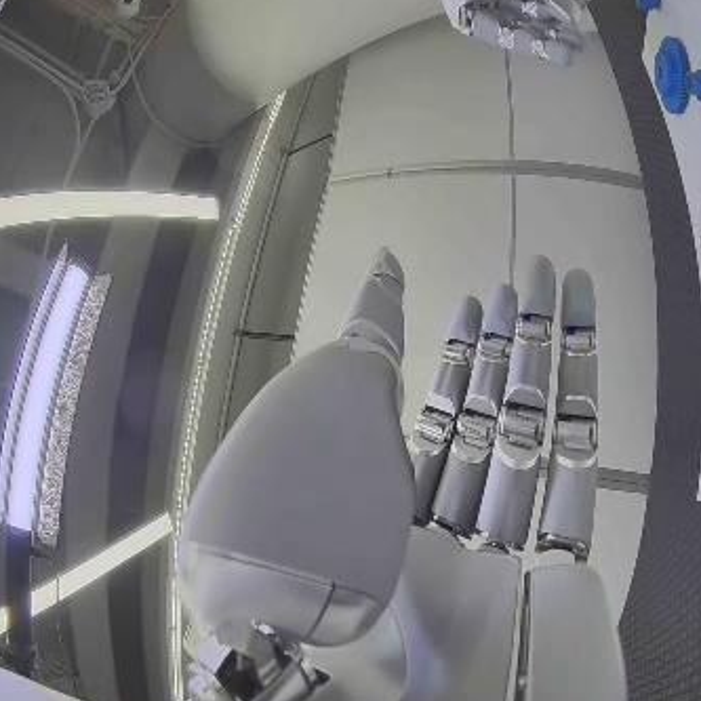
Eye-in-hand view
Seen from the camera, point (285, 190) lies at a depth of 7 ft.
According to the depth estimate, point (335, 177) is 4 ft from the camera.
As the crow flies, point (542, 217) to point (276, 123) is 7 ft.
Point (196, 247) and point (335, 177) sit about 4 ft from each other.
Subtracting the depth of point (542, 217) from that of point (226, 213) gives 3 ft.
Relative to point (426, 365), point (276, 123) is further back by 4 ft.
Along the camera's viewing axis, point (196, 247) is 7 ft out.
